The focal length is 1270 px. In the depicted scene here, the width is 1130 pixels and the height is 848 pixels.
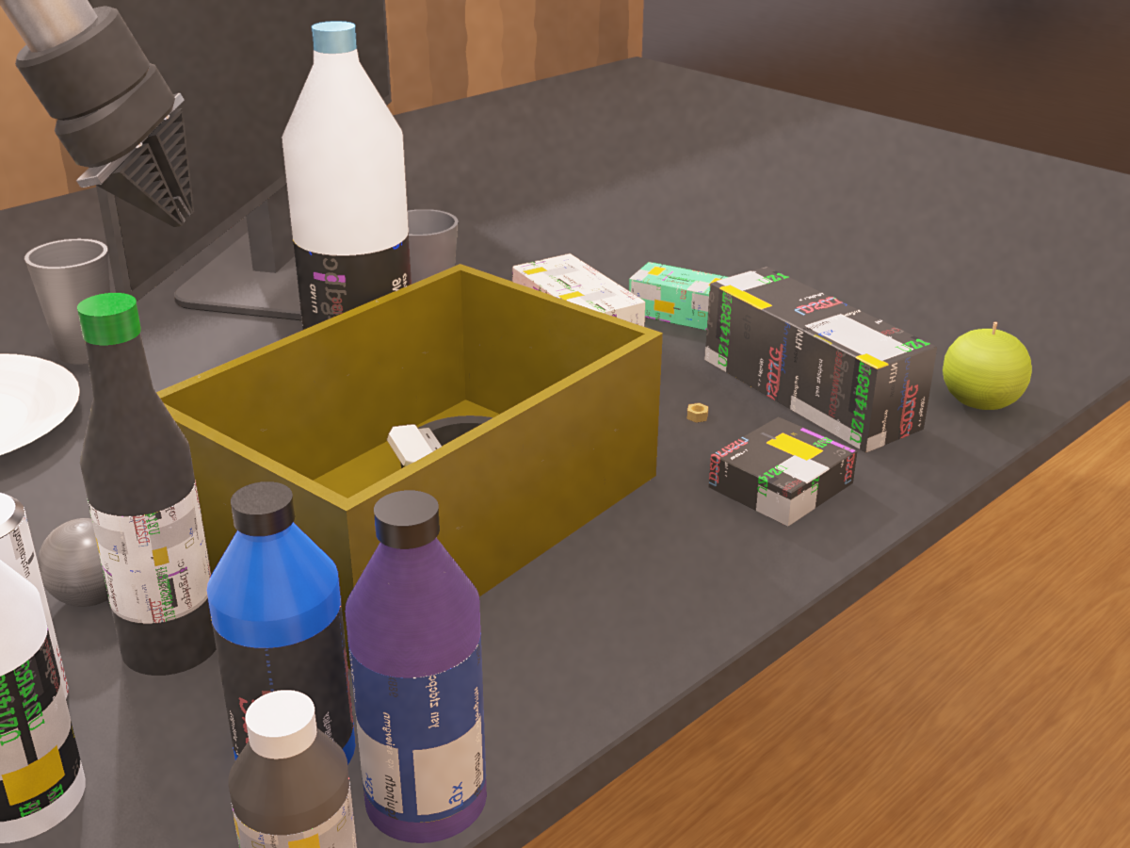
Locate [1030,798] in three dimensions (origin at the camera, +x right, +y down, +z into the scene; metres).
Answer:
(0.597, 0.480, 1.629)

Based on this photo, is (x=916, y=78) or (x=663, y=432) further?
(x=916, y=78)

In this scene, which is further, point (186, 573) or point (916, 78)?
point (916, 78)

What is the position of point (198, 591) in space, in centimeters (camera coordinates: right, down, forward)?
(-21.8, 10.0, 75.6)

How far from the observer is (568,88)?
194.2 cm

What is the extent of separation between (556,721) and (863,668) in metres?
1.21

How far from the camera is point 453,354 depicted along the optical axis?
1.03 meters

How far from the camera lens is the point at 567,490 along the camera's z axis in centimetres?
87.6

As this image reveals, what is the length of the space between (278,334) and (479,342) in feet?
0.82

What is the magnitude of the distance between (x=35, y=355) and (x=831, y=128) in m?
1.11

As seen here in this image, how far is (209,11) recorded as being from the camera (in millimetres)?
1073

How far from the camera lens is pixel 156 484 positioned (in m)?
0.71

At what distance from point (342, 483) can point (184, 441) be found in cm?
23.3

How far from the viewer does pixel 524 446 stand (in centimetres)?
81.9

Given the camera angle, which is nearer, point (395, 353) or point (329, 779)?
point (329, 779)

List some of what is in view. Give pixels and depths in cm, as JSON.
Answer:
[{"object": "plug", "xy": [411, 443], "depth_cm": 92.6}, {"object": "nut", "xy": [697, 413], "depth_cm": 103.5}]

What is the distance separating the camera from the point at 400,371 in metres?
0.99

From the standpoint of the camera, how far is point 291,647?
638 millimetres
